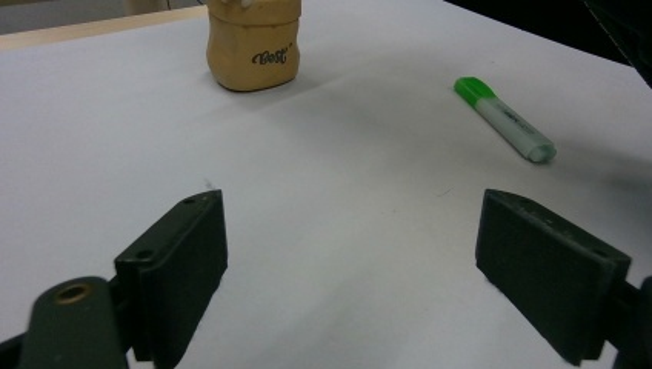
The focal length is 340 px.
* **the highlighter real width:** 2.4 centimetres
